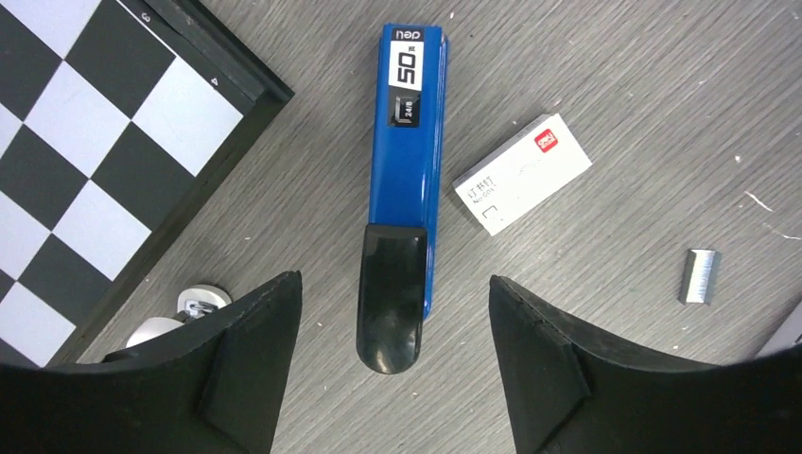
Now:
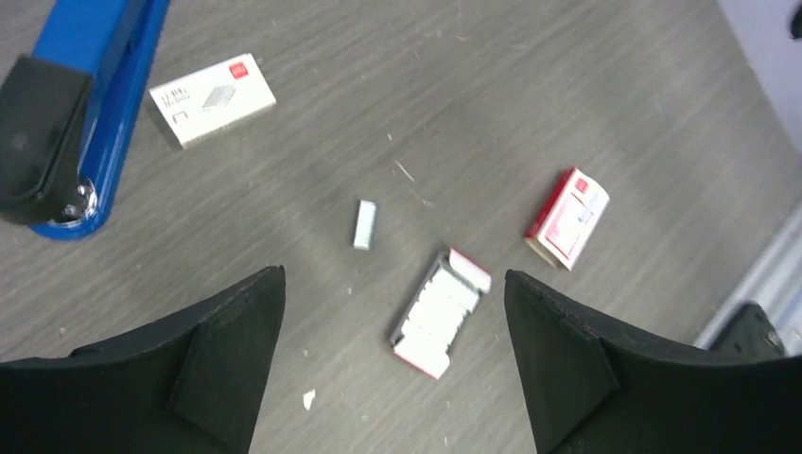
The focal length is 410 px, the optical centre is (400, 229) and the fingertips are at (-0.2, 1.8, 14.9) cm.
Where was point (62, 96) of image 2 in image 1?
[413, 271]
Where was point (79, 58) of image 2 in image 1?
[410, 211]
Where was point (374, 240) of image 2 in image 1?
[710, 292]
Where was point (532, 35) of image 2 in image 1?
out of view
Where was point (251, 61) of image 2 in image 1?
[558, 122]
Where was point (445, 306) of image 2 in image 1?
out of view
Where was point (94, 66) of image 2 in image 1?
[421, 215]
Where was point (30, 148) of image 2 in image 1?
[400, 323]
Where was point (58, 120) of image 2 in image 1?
[413, 290]
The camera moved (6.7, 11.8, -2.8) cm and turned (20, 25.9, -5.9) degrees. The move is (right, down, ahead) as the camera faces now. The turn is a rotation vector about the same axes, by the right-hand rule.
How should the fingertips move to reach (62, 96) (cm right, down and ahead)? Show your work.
Match in image 1: (413, 271)
Lens distortion: small
With the camera's turn undone = (413, 271) rotated by (-20, -25.9, 5.9) degrees = (190, 434)
Parallax in y = 434 − 96 = 338 px
Pixels from centre = 434 − 229 = 205 px
Depth = (focal length × move down − pixels from centre × move ahead) / parallax = (410 × 11.8 − 205 × (-2.8)) / 338 = (4838 − (-574)) / 338 = 5412 / 338 = 16.0 cm
Right of the camera ≈ -13.4 cm
Down from the camera ≈ -5.3 cm
Offset = (right, down, depth) − fingertips = (-13.4, -5.3, 16.0) − (-0.2, 1.8, 14.9) = (-13.2, -7.1, 1.1) cm
Would the fingertips close on that exact spot? no
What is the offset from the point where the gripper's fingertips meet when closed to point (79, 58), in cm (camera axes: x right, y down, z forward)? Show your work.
Match in image 1: (410, 211)
Lens distortion: small
With the camera's turn undone = (410, 211) rotated by (-20, -25.9, 5.9) degrees = (201, 357)
Parallax in y = 357 − 58 = 299 px
Pixels from centre = 357 − 229 = 128 px
Depth = (focal length × move down − pixels from centre × move ahead) / parallax = (410 × 11.8 − 128 × (-2.8)) / 299 = (4838 − (-358.4)) / 299 = 5196.4 / 299 = 17.4 cm
Right of the camera ≈ -13.8 cm
Down from the camera ≈ -7.4 cm
Offset = (right, down, depth) − fingertips = (-13.8, -7.4, 17.4) − (-0.2, 1.8, 14.9) = (-13.6, -9.2, 2.5) cm
Would the fingertips close on that exact spot? no
